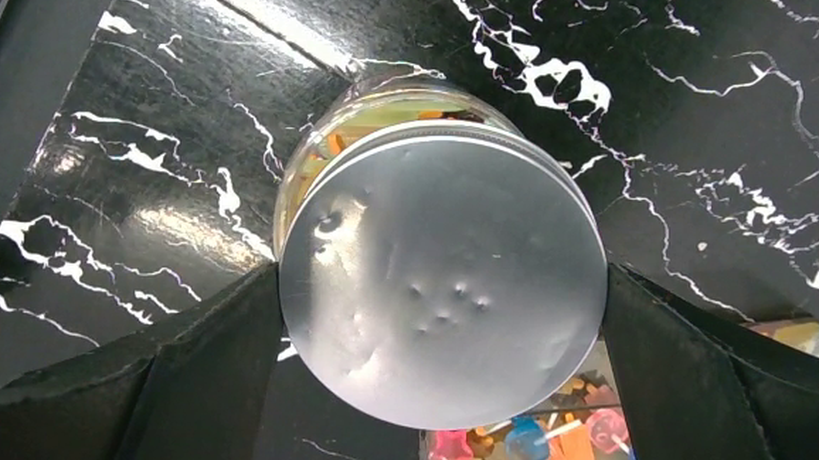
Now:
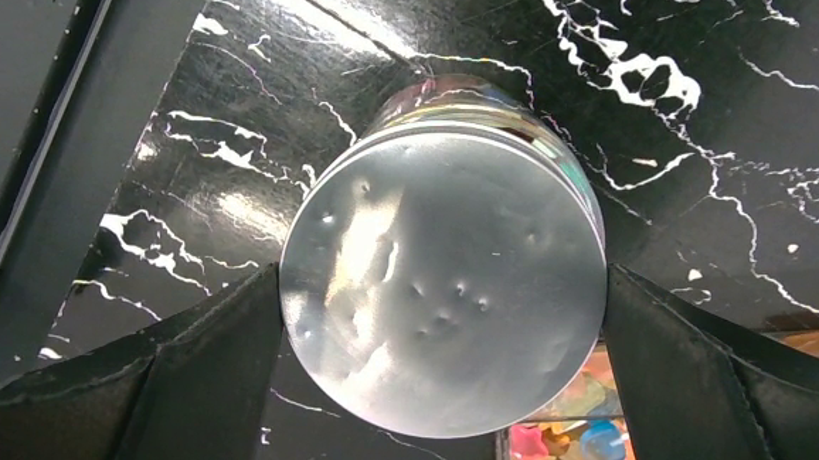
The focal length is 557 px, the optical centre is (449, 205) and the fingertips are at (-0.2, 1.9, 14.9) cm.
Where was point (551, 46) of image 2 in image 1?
[466, 49]
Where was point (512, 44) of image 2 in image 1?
[428, 47]
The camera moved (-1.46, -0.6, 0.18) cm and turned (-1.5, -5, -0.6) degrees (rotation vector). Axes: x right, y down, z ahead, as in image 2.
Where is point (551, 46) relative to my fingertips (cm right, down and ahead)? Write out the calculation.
In image 1: (466, 49)
Lens distortion: small
Without the rotation = (466, 49) rotated by (1.5, 5, 0.6) degrees = (517, 32)
Shift in x = 517 - 551 = -34 px
Pixels from centre = 517 - 449 = 68 px
Depth = (focal length · move right - pixels from centre · move ahead) / shift = (557 · (-1.46) - 68 · 0.18) / (-34) = (-813.22 - 12.24) / (-34) = -825.46 / (-34) = 24.3 cm
Right of the camera = (x - centre x) · depth / focal length = (551 - 449) · 24.3 / 557 = 4.4 cm
Down from the camera = (y - centre y) · depth / focal length = (46 - 205) · 24.3 / 557 = -6.9 cm
Offset = (right, down, depth) - fingertips = (4.4, -6.9, 24.3) - (-0.2, 1.9, 14.9) = (4.6, -8.8, 9.4) cm
Would the fingertips close on that exact spot? no
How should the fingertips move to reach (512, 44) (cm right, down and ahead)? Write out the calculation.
In image 1: (428, 47)
Lens distortion: small
Without the rotation = (428, 47) rotated by (1.5, 5, 0.6) degrees = (478, 31)
Shift in x = 478 - 512 = -34 px
Pixels from centre = 478 - 449 = 29 px
Depth = (focal length · move right - pixels from centre · move ahead) / shift = (557 · (-1.46) - 29 · 0.18) / (-34) = (-813.22 - 5.22) / (-34) = -818.44 / (-34) = 24.1 cm
Right of the camera = (x - centre x) · depth / focal length = (512 - 449) · 24.1 / 557 = 2.7 cm
Down from the camera = (y - centre y) · depth / focal length = (44 - 205) · 24.1 / 557 = -7.0 cm
Offset = (right, down, depth) - fingertips = (2.7, -7.0, 24.1) - (-0.2, 1.9, 14.9) = (2.9, -8.9, 9.2) cm
Would the fingertips close on that exact spot? no
